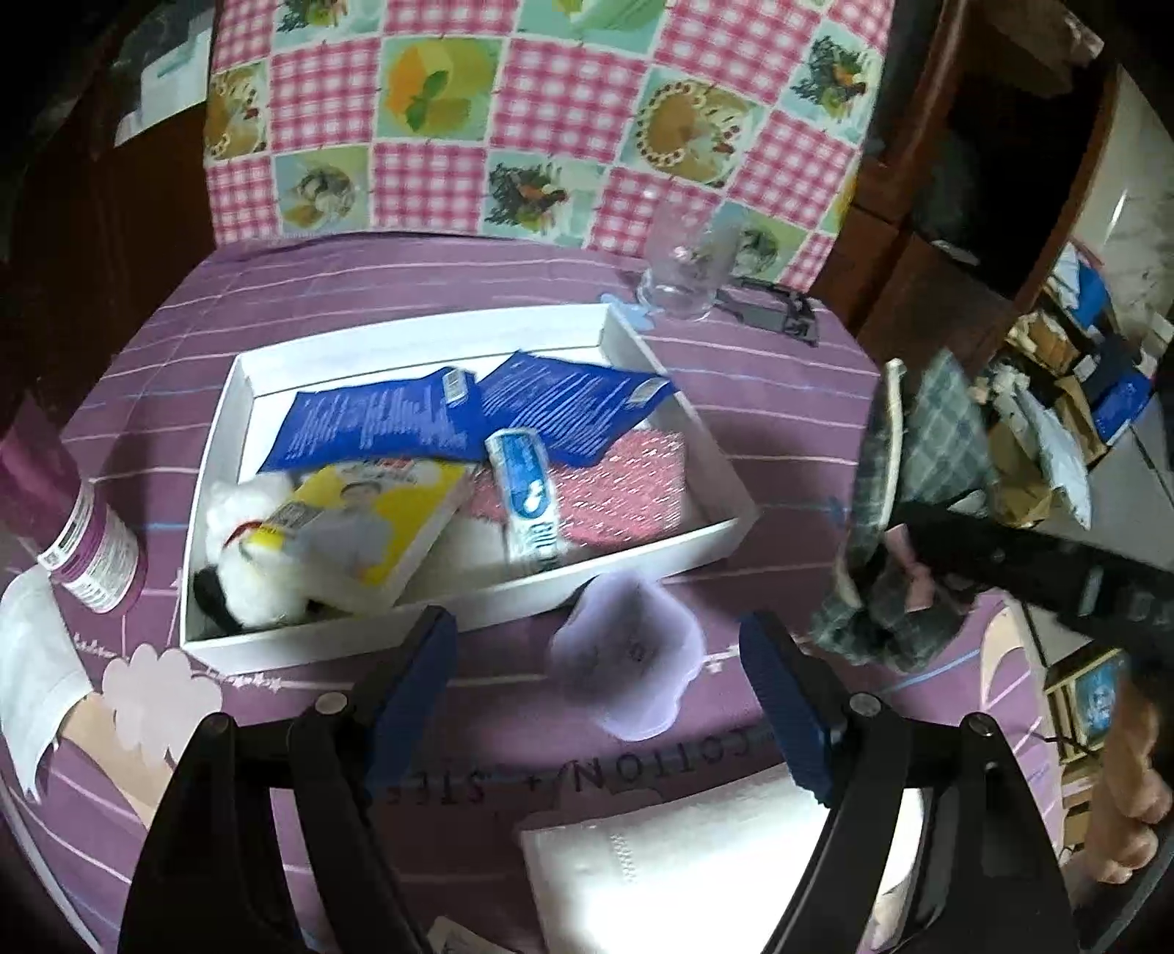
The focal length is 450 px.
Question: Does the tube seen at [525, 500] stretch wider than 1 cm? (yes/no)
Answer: yes

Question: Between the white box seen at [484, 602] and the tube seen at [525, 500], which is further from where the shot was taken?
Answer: the tube

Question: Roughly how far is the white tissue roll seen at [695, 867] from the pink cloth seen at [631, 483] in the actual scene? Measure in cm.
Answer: 17.3 cm

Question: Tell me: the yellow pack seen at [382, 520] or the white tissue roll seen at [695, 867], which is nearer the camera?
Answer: the white tissue roll

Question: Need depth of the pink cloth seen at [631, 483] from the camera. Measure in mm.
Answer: 224 mm

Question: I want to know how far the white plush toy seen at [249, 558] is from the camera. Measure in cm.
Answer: 13.3 cm

